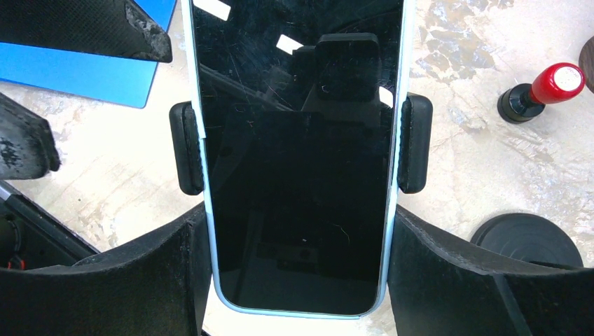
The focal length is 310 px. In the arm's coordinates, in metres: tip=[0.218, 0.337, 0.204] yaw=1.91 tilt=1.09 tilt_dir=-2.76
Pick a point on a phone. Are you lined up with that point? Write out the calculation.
Phone: at (298, 62)
Where the gripper would land, going straight down: (299, 203)
Gap right in the picture ≈ 0.004 m
Gap up in the picture ≈ 0.043 m
Picture right, in the arm's axes = (cos(yaw), sin(yaw)) = (cos(1.91), sin(1.91)) = (-0.333, 0.943)
Picture up, in the arm's axes = (-sin(yaw), cos(yaw)) = (-0.943, -0.333)
Move = gap right * picture right + gap up * picture up = 0.004 * (-0.333, 0.943) + 0.043 * (-0.943, -0.333) = (-0.042, -0.011) m
New position = tip + move = (0.218, 0.337) + (-0.042, -0.011) = (0.176, 0.326) m
Length of the move = sqrt((-0.042)^2 + (-0.011)^2) = 0.043 m
Lined up (within 0.02 m)? 0.043 >= 0.02, so no
